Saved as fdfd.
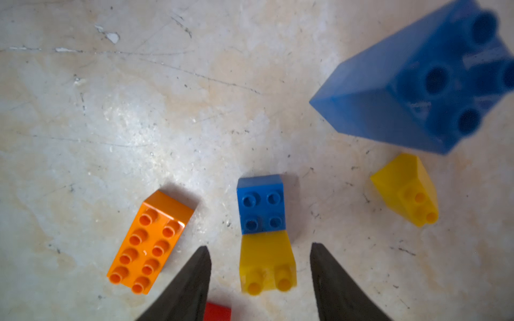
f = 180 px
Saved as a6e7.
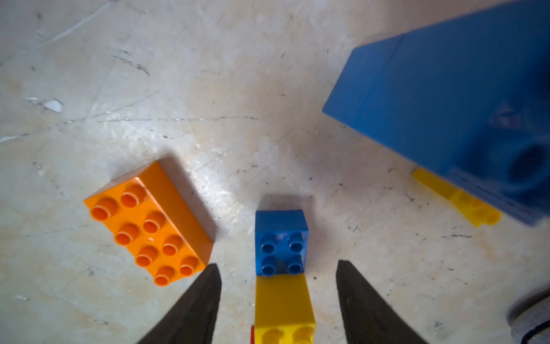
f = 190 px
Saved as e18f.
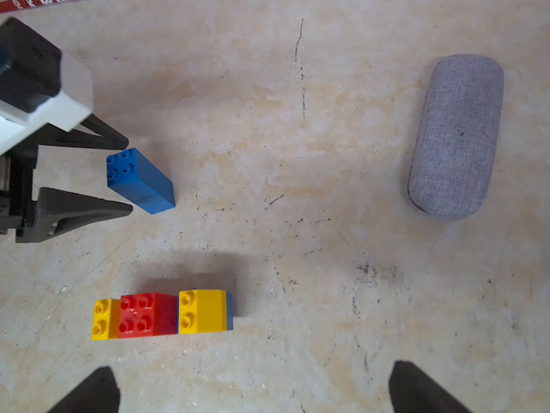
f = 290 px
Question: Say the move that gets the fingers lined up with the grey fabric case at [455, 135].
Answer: 18.1 cm to the right, then 4.0 cm up

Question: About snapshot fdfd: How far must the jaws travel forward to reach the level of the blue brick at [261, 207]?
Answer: 3.3 cm

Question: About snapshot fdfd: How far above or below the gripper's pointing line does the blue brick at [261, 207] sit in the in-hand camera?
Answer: 0.5 cm up

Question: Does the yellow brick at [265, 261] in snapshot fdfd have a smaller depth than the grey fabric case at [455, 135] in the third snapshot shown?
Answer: yep

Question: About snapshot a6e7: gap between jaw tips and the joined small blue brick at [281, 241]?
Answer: 2.2 cm

